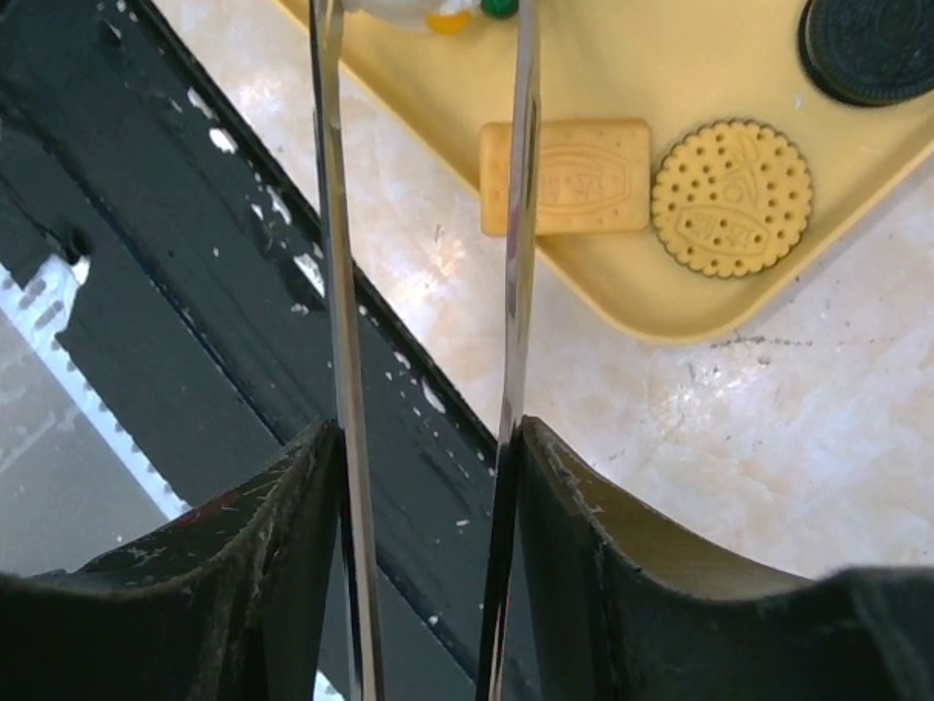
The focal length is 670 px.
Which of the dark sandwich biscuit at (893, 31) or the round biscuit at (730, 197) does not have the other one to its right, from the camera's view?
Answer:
the dark sandwich biscuit
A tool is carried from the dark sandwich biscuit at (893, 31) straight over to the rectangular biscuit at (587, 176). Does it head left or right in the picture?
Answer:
left
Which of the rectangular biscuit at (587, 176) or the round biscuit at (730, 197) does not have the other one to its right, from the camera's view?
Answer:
the round biscuit
